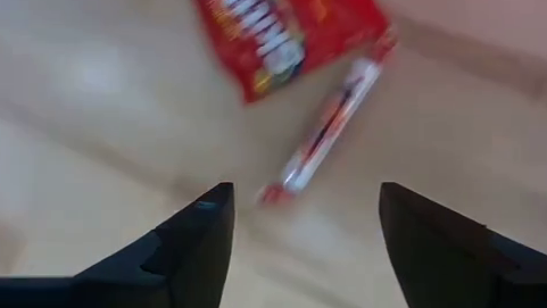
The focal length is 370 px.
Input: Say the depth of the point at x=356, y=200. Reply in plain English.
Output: The point at x=356, y=200 has a depth from the camera of 17.0 centimeters.
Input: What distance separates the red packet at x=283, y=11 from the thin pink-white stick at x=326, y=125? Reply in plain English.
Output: The red packet at x=283, y=11 and the thin pink-white stick at x=326, y=125 are 5.4 centimeters apart.
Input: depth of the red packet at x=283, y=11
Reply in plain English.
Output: The distance from the camera to the red packet at x=283, y=11 is 16.1 centimeters.
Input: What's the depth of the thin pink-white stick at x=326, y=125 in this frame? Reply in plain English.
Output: The image puts the thin pink-white stick at x=326, y=125 at a depth of 16.8 centimeters.
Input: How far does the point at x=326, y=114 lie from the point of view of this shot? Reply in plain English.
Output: In this image, the depth of the point at x=326, y=114 is roughly 16.7 centimeters.
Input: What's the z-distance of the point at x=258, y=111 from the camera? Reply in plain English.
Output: The distance from the camera to the point at x=258, y=111 is 17.6 centimeters.
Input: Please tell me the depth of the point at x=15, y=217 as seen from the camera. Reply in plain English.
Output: The point at x=15, y=217 has a depth from the camera of 21.0 centimeters.
